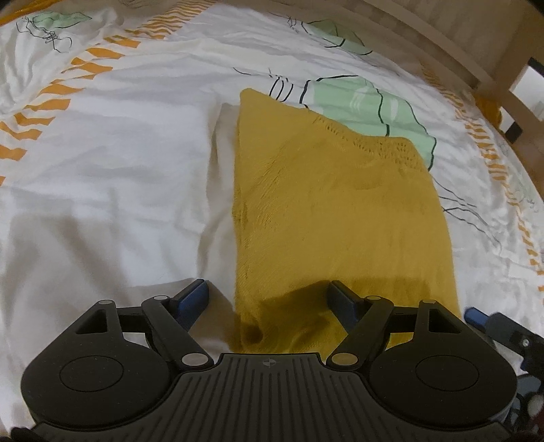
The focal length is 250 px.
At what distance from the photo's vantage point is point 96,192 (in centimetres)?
14.6

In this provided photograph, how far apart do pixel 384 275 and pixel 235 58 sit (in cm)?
35.1

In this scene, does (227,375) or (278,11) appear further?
(278,11)

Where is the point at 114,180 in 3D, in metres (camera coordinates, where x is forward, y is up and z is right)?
(0.156, 0.034, -0.111)

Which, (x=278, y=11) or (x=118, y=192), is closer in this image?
(x=118, y=192)

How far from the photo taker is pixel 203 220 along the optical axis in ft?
0.535

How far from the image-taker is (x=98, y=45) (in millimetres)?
255

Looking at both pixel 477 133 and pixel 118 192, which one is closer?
pixel 118 192

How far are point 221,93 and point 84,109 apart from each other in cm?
15.3

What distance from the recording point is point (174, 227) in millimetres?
154

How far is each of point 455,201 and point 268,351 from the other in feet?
1.035

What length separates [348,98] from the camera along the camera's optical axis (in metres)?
0.336

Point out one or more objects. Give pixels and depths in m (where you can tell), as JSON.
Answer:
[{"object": "white printed bedsheet", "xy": [119, 163], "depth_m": 0.166}, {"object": "mustard-yellow knitted garment", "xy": [340, 218]}, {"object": "wooden bed rail", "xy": [459, 51]}]

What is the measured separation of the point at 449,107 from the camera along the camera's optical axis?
0.550 m

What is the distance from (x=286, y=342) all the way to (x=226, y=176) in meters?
0.126

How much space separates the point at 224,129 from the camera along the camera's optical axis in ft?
0.715

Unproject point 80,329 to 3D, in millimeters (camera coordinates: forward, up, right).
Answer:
(66, -36, -67)

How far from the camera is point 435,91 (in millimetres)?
598
